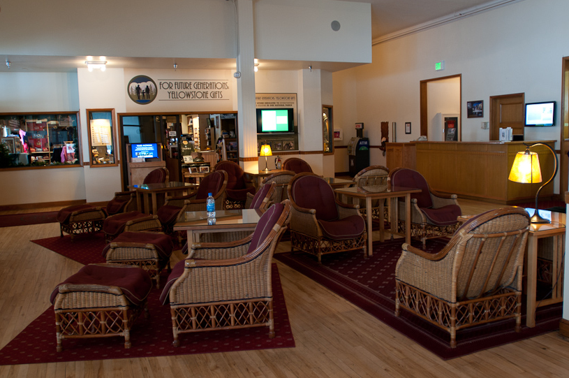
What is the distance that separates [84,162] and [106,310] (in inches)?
315

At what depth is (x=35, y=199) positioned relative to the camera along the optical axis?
36.9ft

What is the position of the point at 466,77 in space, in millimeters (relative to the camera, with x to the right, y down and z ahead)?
(4218, -2596, 11137)

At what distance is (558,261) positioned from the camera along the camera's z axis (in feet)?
12.8

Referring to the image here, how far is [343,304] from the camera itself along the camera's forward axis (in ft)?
14.2

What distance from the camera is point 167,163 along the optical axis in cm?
1150

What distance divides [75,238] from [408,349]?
19.4ft

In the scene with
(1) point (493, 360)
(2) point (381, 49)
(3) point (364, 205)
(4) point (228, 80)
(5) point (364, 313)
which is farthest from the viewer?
(2) point (381, 49)

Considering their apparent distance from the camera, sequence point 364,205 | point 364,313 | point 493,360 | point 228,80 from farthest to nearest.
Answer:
point 228,80
point 364,205
point 364,313
point 493,360

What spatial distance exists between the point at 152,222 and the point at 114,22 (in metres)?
4.27

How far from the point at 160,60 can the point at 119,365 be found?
7199mm

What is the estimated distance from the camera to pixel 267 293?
3.67m

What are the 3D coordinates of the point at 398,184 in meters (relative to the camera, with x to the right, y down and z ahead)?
(1.51, -0.06, 6.36)

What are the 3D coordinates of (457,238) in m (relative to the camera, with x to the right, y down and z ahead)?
(1.16, 0.33, 3.20)

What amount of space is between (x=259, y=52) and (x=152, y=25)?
1985 millimetres

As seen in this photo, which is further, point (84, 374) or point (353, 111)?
point (353, 111)

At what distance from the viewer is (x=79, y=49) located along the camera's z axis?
8.56 metres

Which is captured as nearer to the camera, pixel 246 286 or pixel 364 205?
pixel 246 286

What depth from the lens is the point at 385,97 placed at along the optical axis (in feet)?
45.4

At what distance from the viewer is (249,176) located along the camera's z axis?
9136 mm

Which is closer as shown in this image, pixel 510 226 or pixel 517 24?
pixel 510 226

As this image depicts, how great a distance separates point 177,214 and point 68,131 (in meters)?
5.70

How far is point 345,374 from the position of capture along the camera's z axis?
121 inches
